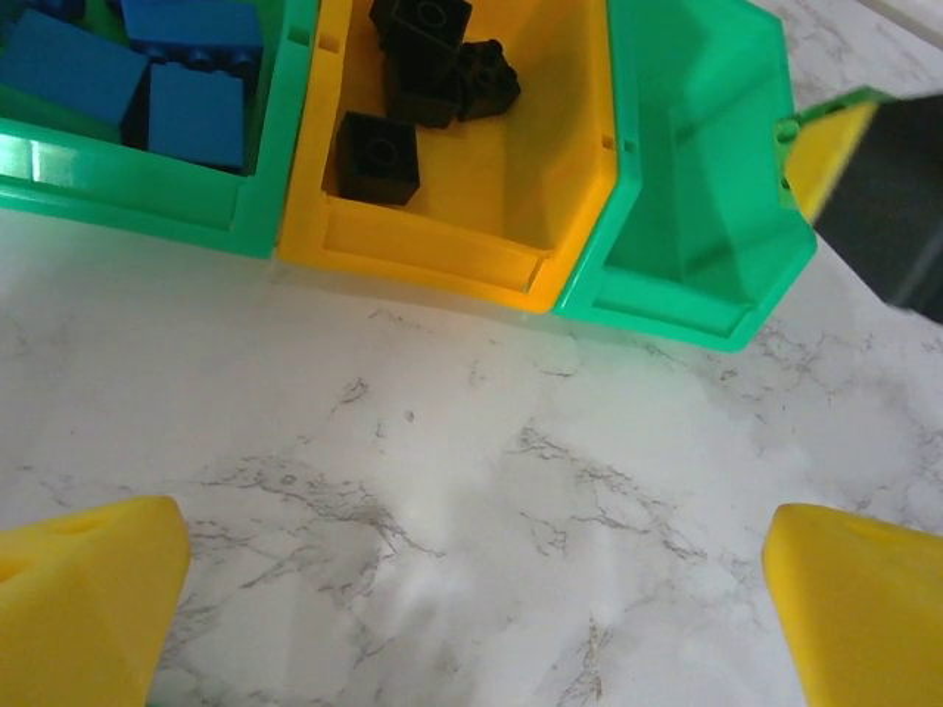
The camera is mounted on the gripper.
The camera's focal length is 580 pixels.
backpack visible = no
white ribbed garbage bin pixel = white ribbed garbage bin not found
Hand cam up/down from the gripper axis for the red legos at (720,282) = not in view
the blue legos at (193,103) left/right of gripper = left
